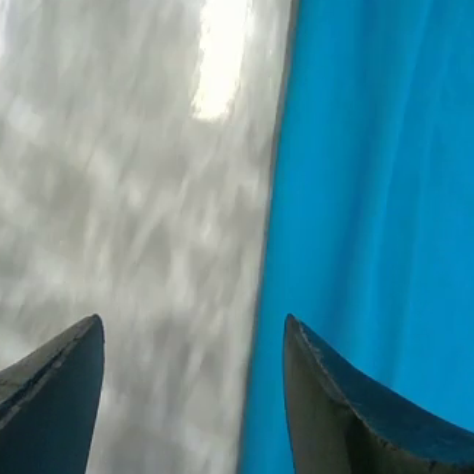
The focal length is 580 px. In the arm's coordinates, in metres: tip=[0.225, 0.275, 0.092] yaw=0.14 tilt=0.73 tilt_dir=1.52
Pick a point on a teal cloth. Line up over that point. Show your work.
Teal cloth: pixel (467, 234)
Going straight down, the gripper lands at: (165, 274)
Gap right in the picture ≈ 0.130 m
Gap up in the picture ≈ 0.014 m
Picture right, in the arm's axes = (cos(yaw), sin(yaw)) = (cos(0.14), sin(0.14)) = (0.990, 0.140)
Picture up, in the arm's axes = (-sin(yaw), cos(yaw)) = (-0.140, 0.990)
Move = gap right × picture right + gap up × picture up = 0.130 × (0.990, 0.140) + 0.014 × (-0.140, 0.990) = (0.127, 0.032) m
Target = tip + move = (0.225, 0.275) + (0.127, 0.032) = (0.352, 0.307) m
Distance to move = √(0.127² + 0.032²) = 0.131 m
Lined up to begin with (within 0.02 m)? 0.131 ≥ 0.02, so no
